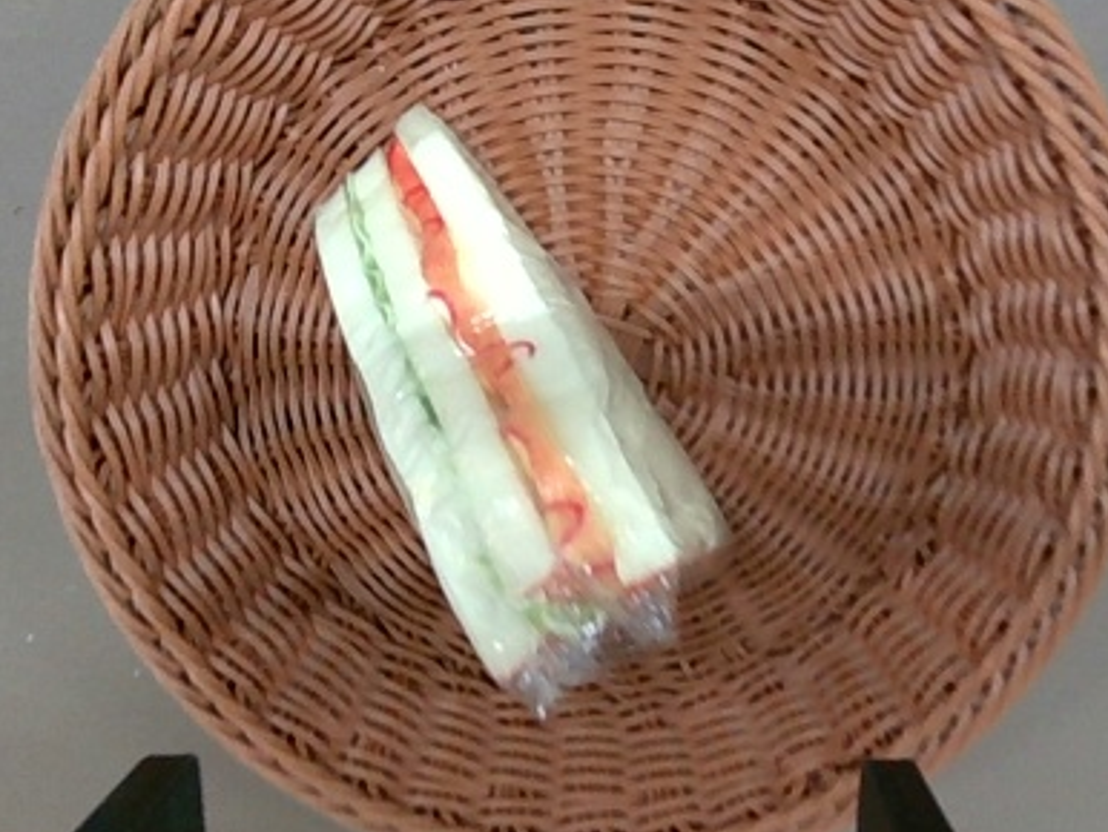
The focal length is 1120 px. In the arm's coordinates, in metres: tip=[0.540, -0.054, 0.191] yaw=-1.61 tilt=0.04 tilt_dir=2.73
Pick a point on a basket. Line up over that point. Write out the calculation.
Basket: pixel (902, 179)
Spot straight below the gripper: (564, 615)
Gap right in the picture: about 0.091 m
Gap up in the picture: about 0.087 m
Picture right, in the arm's axes = (cos(yaw), sin(yaw)) = (cos(-1.61), sin(-1.61)) = (-0.039, -0.999)
Picture up, in the arm's axes = (-sin(yaw), cos(yaw)) = (0.999, -0.039)
Move = gap right * picture right + gap up * picture up = 0.091 * (-0.039, -0.999) + 0.087 * (0.999, -0.039) = (0.083, -0.094) m
Goal = tip + move = (0.540, -0.054) + (0.083, -0.094) = (0.623, -0.148) m
Length of the move = sqrt(0.083^2 + (-0.094)^2) = 0.125 m
Lined up before the move (within 0.02 m)? 0.125 >= 0.02, so no
